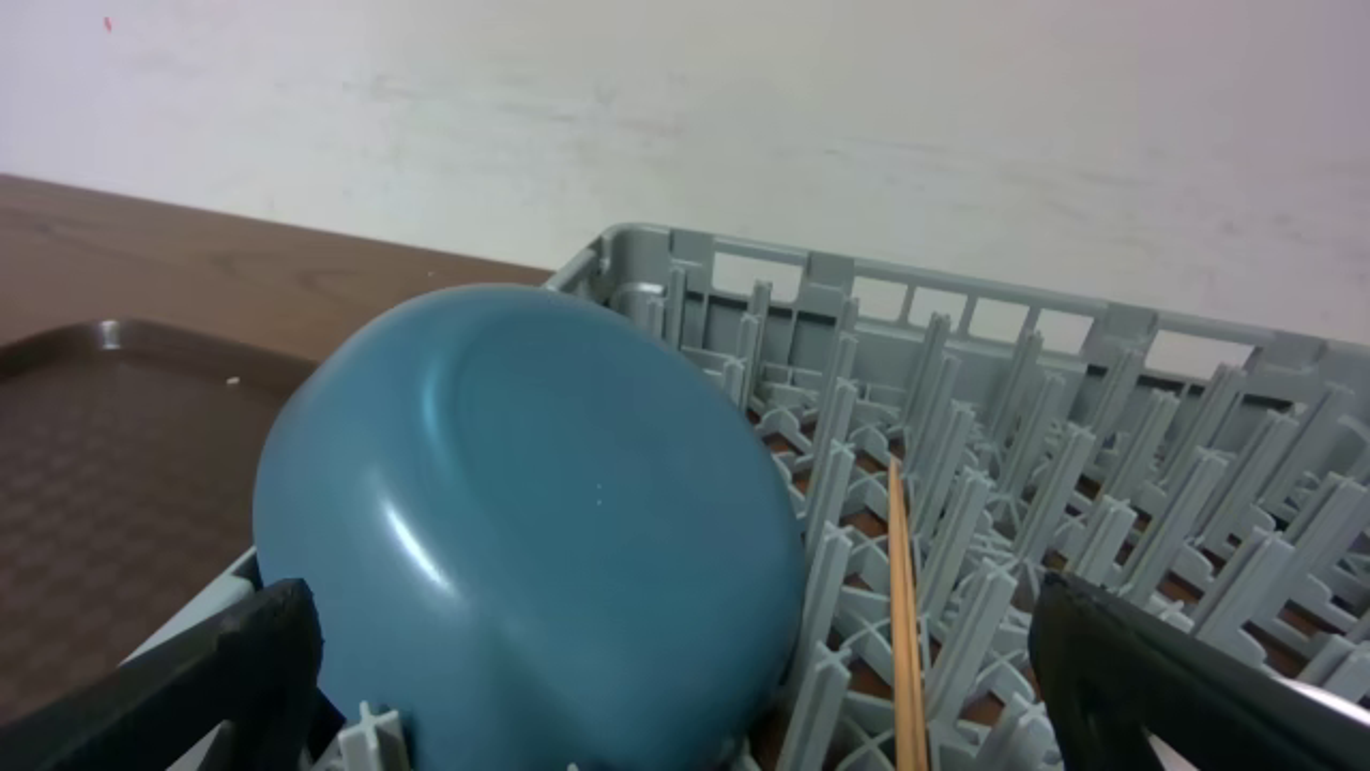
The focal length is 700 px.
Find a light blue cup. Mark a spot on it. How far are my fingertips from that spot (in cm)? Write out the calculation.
Where the fingertips would meet: at (676, 636), depth ≈ 9.5 cm
Light blue cup: at (521, 504), depth ≈ 19.4 cm
Forward = object depth − fingertip depth = 19.4 − 9.5 = 9.9 cm
Right of the fingertips ≈ -4.4 cm
Down from the fingertips ≈ -0.1 cm
Straight-line distance = √(forward² + right² + down²) = √(9.9² + (-4.4)² + (-0.1)²) = 10.8 cm
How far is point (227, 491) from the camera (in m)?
0.349
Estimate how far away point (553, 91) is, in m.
0.574
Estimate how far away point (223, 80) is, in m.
0.633
